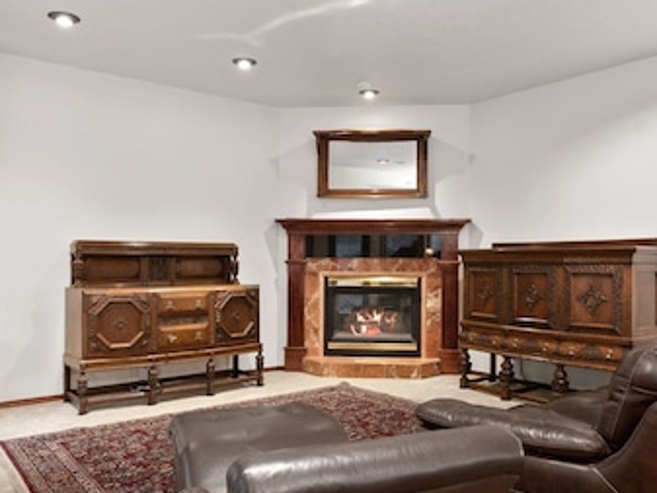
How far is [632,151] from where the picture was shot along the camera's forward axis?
4.55 m

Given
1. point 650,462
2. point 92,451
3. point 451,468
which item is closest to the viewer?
point 451,468

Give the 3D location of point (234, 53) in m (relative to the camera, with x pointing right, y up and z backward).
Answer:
(-0.72, 1.50, -4.64)

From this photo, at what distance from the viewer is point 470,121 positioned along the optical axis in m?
5.95

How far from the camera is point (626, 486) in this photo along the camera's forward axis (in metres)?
1.60

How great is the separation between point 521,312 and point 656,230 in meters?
1.22

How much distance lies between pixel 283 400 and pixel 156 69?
2993 mm

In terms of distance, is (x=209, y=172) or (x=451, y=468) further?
(x=209, y=172)

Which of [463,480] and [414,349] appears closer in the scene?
[463,480]

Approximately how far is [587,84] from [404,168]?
1.90m

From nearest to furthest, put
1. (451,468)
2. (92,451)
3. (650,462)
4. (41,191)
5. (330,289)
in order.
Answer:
(451,468) < (650,462) < (92,451) < (41,191) < (330,289)

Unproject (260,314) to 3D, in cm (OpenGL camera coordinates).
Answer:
(-66, -68, -576)

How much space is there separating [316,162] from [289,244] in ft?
2.97

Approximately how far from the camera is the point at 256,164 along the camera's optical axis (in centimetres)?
606

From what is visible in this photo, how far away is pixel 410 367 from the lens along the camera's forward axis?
5487 millimetres

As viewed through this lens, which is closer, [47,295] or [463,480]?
[463,480]

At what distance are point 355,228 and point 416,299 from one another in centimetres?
94

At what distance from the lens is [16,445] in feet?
12.1

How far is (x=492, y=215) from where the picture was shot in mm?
5702

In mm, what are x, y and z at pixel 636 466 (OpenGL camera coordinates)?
(887, -633, -1580)

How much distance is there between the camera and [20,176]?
15.9ft

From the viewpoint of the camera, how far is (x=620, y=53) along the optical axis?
14.5 feet

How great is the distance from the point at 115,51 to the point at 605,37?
3.70 m
